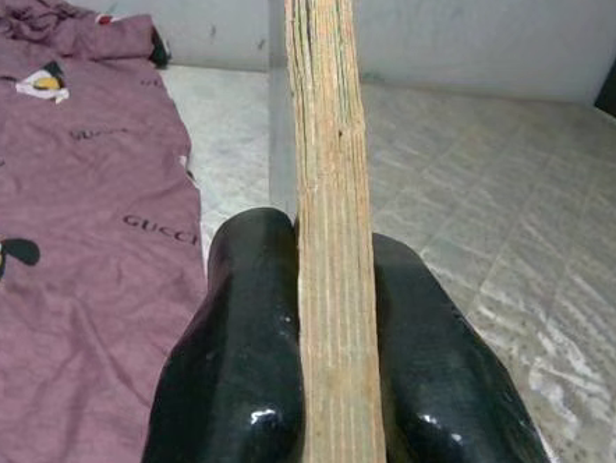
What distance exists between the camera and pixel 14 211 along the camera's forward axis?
0.685 meters

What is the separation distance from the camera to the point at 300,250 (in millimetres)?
74

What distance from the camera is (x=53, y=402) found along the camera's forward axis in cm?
48.0

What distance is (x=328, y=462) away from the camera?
6.2cm

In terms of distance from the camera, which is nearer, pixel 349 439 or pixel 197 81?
pixel 349 439

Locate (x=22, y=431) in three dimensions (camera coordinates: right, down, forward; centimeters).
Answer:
(-23.4, 16.4, 45.5)

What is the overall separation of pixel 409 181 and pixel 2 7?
33.51 inches

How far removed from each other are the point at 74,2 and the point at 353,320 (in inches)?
51.24

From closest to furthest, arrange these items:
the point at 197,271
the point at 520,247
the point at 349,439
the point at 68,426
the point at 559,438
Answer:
1. the point at 349,439
2. the point at 68,426
3. the point at 559,438
4. the point at 197,271
5. the point at 520,247

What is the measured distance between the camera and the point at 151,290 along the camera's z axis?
24.51 inches

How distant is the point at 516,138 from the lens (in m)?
1.348

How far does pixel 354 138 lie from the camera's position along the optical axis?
0.083m

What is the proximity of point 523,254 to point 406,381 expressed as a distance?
89.5 cm

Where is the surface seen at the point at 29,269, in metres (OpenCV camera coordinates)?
(-0.308, 0.043, 0.611)

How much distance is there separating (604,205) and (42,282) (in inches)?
40.42

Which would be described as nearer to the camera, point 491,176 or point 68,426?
point 68,426

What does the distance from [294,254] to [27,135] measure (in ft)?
2.830

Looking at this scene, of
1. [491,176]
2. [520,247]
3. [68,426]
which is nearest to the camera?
[68,426]

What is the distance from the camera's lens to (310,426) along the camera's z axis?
0.206 feet

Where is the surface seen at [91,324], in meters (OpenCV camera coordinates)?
(-0.217, 0.093, 0.557)

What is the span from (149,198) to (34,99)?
31.0 cm

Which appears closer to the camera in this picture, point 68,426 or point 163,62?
point 68,426

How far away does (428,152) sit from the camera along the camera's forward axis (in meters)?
1.164
